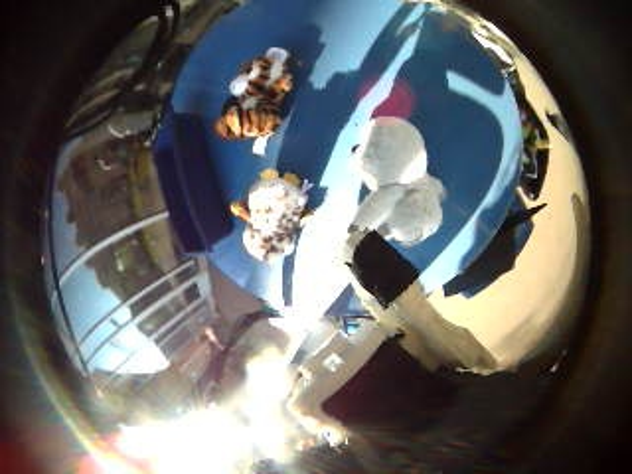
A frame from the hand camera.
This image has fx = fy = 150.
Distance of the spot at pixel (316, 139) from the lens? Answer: 20.5 cm
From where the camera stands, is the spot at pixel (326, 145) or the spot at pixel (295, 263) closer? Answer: the spot at pixel (326, 145)
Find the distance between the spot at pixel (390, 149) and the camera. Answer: 11.2 cm
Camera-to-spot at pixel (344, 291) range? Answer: 30.4 cm
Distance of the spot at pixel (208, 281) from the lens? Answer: 261.3 cm
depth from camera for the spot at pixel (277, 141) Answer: 23.0 cm
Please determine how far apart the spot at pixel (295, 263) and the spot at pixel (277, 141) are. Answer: 24.8 cm
